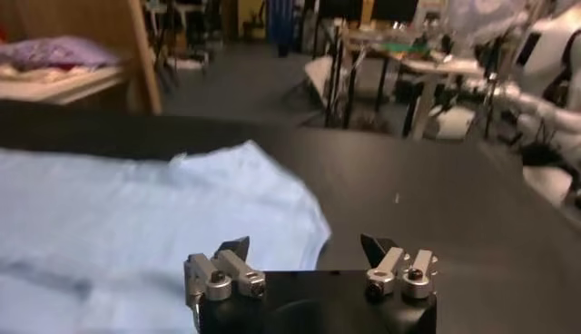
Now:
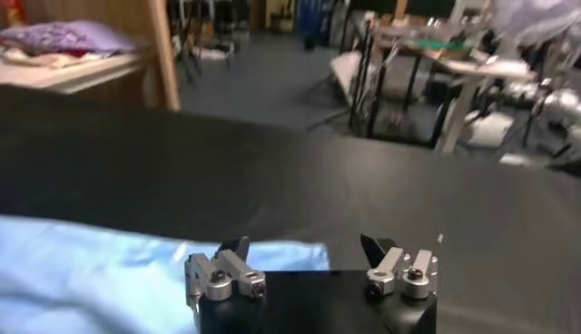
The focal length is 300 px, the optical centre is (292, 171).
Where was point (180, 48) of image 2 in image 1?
[155, 59]
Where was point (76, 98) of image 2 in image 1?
[74, 108]
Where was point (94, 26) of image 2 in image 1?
[80, 42]
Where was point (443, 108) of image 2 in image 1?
[411, 105]
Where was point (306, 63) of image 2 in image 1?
[280, 69]
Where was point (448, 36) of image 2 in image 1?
[412, 39]
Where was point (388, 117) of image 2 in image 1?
[361, 116]
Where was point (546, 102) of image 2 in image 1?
[495, 94]
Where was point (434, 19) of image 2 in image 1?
[398, 23]
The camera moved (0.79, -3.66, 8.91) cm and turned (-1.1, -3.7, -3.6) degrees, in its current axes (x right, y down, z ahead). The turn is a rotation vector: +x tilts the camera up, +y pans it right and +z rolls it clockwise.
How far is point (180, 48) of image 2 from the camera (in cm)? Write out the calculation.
Same point in image 1: (155, 59)
Lens distortion: small
Corrected for the turn = (155, 59) rotated by (1.1, 3.7, 3.6) degrees = (184, 48)
Shift in x = 184 - 180 = 4 px, too small to triangulate
Depth ≈ 389.3 cm
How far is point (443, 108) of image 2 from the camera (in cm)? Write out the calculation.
Same point in image 1: (411, 105)
Lens distortion: small
Corrected for the turn = (411, 105) rotated by (1.1, 3.7, 3.6) degrees = (439, 105)
Shift in x = 439 - 443 = -4 px, too small to triangulate
Depth ≈ 209.1 cm
